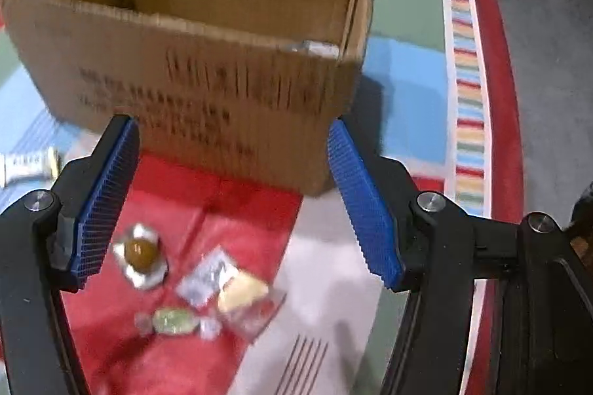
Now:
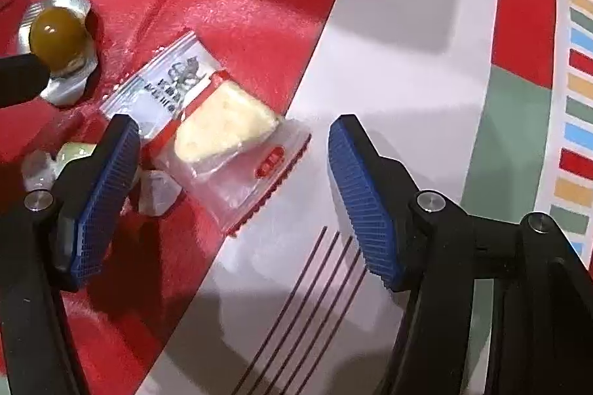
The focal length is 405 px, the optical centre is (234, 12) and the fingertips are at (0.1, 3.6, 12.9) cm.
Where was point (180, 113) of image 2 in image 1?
[218, 289]
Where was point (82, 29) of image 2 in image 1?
[156, 248]
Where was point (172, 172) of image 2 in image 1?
[218, 318]
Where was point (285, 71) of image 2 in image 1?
[270, 262]
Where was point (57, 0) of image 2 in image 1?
[135, 231]
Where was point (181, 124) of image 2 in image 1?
[219, 294]
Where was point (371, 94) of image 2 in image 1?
[320, 272]
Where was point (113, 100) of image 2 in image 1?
[180, 285]
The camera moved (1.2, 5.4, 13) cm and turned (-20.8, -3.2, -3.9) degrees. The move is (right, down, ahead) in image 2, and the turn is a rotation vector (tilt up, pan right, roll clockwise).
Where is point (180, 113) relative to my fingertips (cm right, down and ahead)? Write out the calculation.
In image 1: (218, 289)
Lens distortion: too large to triangulate
Depth by eye ≈ 12.8 cm
Right of the camera = (x − centre x) × depth / focal length = (180 − 234) × 12.8 / 405 = -1.7 cm
Down from the camera = (y − centre y) × depth / focal length = (113 − 12) × 12.8 / 405 = 3.2 cm
From the fingertips = (right, down, depth) − fingertips = (-1.7, 3.2, 12.8) − (0.1, 3.6, 12.9) = (-1.8, -0.4, -0.1) cm
Between the fingers? yes
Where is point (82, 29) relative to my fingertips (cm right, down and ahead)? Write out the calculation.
In image 1: (156, 248)
Lens distortion: too large to triangulate
Depth by eye ≈ 14.3 cm
Right of the camera ≈ -5.6 cm
Down from the camera ≈ 0.6 cm
From the fingertips = (right, down, depth) − fingertips = (-5.6, 0.6, 14.3) − (0.1, 3.6, 12.9) = (-5.7, -3.0, 1.4) cm
Between the fingers? no
